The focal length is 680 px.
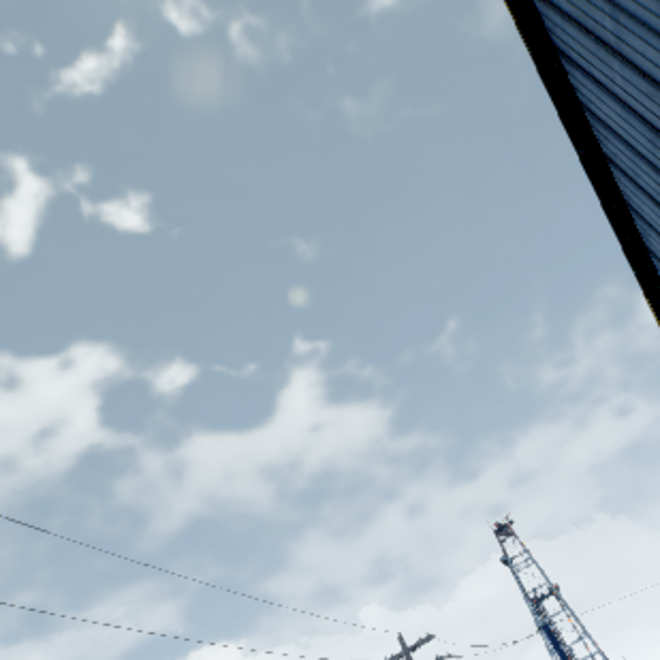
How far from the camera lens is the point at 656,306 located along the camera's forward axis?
1956 centimetres

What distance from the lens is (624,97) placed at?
14.2 metres

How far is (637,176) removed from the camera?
1597 cm

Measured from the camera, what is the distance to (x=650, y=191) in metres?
15.8

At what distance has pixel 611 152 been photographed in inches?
653

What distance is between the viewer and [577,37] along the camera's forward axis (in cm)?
1466

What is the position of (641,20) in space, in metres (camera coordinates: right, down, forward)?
(5.25, -5.10, 11.93)

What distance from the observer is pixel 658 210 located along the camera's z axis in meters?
16.0

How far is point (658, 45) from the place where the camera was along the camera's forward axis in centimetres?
1188

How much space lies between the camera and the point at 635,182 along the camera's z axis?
53.5 ft
